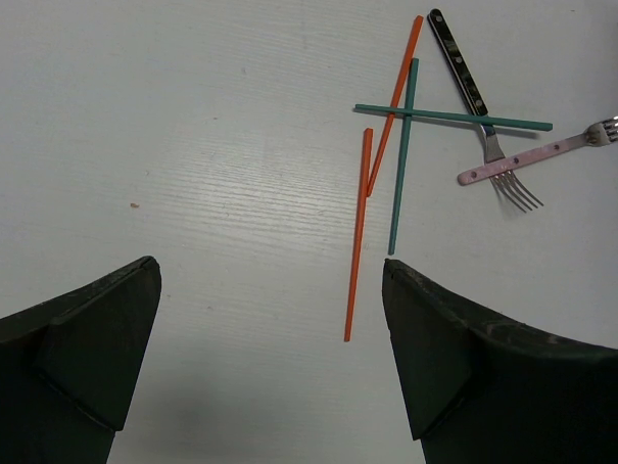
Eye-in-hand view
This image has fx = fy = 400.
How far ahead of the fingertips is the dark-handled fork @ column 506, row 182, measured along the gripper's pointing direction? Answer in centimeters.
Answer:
Looking down the gripper's axis, the fingertips are behind the dark-handled fork @ column 506, row 182 by 19 cm.
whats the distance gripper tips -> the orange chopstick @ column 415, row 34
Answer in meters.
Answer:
The gap from the gripper tips to the orange chopstick @ column 415, row 34 is around 0.33 m.
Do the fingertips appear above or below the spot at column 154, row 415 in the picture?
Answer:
The fingertips appear above the spot at column 154, row 415 in the picture.
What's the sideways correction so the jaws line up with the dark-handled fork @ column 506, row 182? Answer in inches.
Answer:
Relative to the jaws, the side-to-side position of the dark-handled fork @ column 506, row 182 is 8 in to the right.
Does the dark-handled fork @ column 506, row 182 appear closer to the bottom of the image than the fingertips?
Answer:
No.
